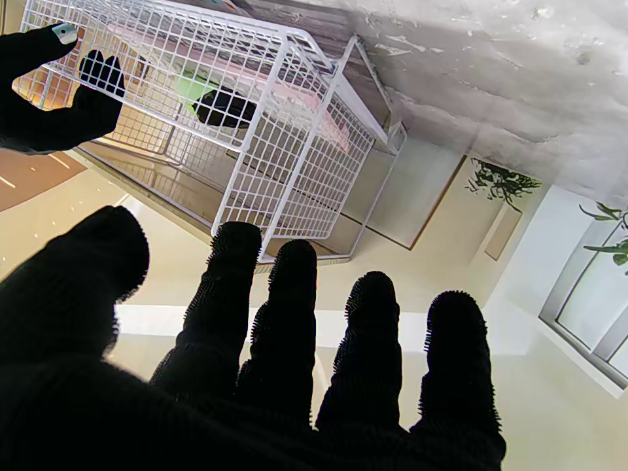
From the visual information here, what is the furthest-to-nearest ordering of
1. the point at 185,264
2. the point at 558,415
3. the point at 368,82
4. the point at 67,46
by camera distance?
the point at 185,264, the point at 558,415, the point at 368,82, the point at 67,46

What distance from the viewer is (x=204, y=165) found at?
609 millimetres

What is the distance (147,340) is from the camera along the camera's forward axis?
1.946 feet

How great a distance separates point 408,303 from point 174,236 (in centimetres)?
39.5

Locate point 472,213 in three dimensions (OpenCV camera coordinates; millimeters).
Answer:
(196, -27, 476)

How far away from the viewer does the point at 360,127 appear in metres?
0.383

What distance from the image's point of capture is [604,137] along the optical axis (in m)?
0.255

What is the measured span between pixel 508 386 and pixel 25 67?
57.5 centimetres

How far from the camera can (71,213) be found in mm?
735

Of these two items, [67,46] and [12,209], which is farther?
[12,209]

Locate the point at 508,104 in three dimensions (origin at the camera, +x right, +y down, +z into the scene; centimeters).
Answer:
(13.2, -8.9, 26.5)

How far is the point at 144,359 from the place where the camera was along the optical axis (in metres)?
0.589

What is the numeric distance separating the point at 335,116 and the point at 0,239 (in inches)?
39.25

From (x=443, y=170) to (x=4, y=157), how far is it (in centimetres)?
107.8

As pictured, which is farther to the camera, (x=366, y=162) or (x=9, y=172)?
(x=9, y=172)

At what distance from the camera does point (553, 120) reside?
0.853 ft

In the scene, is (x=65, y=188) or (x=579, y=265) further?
(x=65, y=188)

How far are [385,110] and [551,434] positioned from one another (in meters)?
0.425

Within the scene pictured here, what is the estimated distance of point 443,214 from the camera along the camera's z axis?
1.571ft

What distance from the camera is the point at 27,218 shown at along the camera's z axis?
31.80 inches

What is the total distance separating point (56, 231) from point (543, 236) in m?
0.907

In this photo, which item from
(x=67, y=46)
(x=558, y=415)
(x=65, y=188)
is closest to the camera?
(x=67, y=46)

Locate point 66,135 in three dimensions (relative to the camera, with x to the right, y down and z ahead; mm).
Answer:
(-198, -81, 264)
